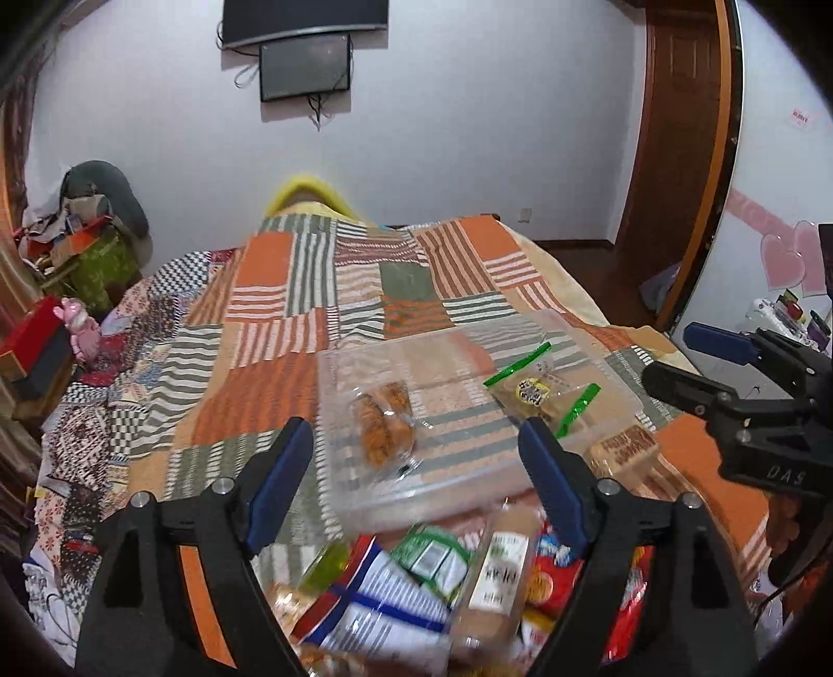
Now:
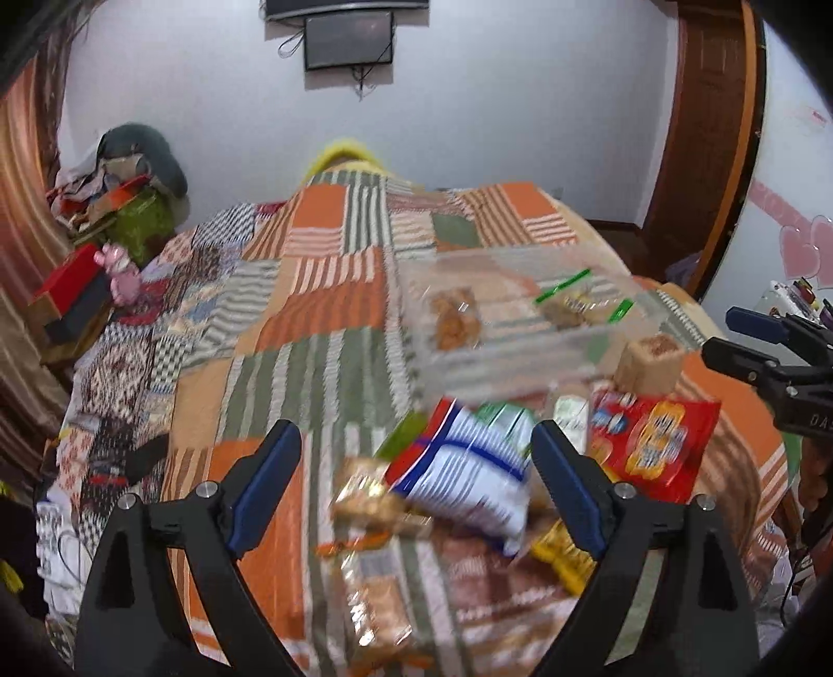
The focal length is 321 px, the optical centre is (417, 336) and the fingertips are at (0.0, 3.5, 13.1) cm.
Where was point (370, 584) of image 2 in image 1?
out of view
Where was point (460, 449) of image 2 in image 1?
[369, 609]
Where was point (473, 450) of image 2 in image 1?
[383, 610]
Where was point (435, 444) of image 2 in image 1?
[347, 597]
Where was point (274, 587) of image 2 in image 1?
out of view
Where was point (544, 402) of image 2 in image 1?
[483, 526]
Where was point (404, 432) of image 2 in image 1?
[325, 566]
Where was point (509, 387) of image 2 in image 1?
[445, 507]
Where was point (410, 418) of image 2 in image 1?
[333, 548]
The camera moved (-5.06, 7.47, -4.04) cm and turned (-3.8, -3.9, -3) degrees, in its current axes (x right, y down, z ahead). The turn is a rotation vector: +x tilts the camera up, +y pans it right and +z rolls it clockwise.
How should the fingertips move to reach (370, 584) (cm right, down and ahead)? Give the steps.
Same point in image 1: out of view, so can't triangulate
Depth by eye ≈ 15.5 cm
Right of the camera ≈ -2.9 cm
Down from the camera ≈ 15.5 cm
From the fingertips = (right, down, depth) - fingertips = (-2.9, 15.5, 15.5) - (0.0, 3.5, 13.1) = (-2.9, 12.0, 2.4) cm
Between the fingers? no
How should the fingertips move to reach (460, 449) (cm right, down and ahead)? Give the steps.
Same point in image 1: (369, 609)
Lens distortion: too large to triangulate
Depth by eye ≈ 18.3 cm
Right of the camera ≈ 2.6 cm
Down from the camera ≈ 6.8 cm
From the fingertips = (right, down, depth) - fingertips = (2.6, 6.8, 18.3) - (0.0, 3.5, 13.1) = (2.6, 3.3, 5.2) cm
Between the fingers? no
